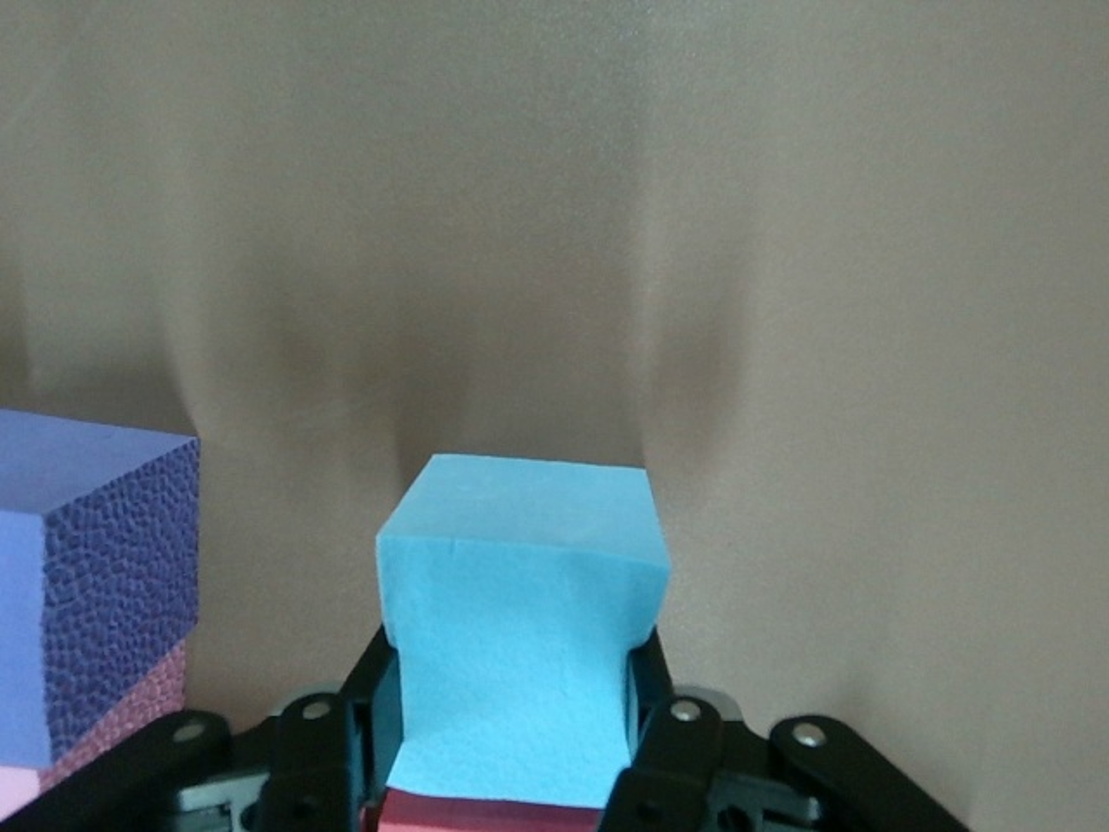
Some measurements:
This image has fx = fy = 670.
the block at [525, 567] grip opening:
54 mm.
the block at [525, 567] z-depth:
136 mm.
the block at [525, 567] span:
81 mm.
